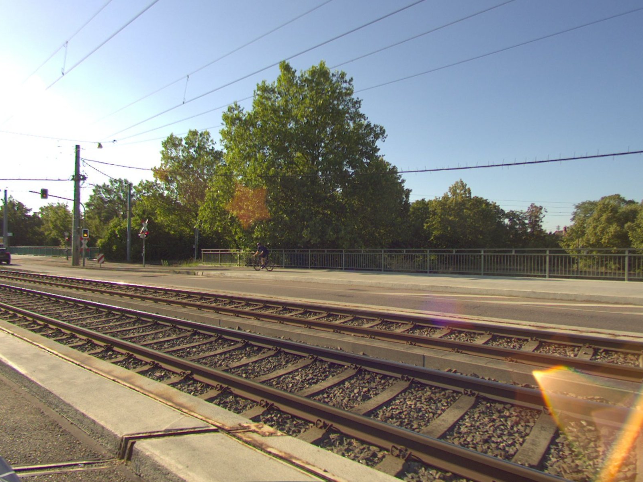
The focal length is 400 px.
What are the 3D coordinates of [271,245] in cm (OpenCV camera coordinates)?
(-337, 30, 2693)

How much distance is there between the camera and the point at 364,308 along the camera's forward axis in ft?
37.2

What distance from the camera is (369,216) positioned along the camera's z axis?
25.5 m

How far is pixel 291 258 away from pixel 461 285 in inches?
527

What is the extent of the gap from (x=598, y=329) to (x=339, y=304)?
249 inches

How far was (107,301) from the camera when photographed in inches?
411

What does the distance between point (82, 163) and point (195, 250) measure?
13.5 m

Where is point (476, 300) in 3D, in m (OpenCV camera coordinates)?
(5.06, 1.90, 13.61)

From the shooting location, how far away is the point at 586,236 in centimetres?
4873

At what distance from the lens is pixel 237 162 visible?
85.8 feet

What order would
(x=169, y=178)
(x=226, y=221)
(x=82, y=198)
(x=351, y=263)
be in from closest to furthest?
(x=351, y=263) → (x=226, y=221) → (x=82, y=198) → (x=169, y=178)

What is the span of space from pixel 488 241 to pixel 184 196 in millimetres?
33251

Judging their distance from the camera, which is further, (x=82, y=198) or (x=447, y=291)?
(x=82, y=198)

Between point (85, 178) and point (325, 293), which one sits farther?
point (85, 178)

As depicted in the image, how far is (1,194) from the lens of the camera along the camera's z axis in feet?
136

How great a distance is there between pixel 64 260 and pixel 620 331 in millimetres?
56792

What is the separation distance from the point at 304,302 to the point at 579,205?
88360 millimetres

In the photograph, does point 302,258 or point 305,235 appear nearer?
point 305,235

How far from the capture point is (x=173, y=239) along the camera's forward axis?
1739 inches

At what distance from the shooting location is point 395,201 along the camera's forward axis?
26.1 metres

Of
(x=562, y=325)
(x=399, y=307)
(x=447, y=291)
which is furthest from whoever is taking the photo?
(x=447, y=291)

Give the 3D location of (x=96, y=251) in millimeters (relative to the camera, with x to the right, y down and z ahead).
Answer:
(-25909, 1190, 44425)

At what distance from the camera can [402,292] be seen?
16500 millimetres
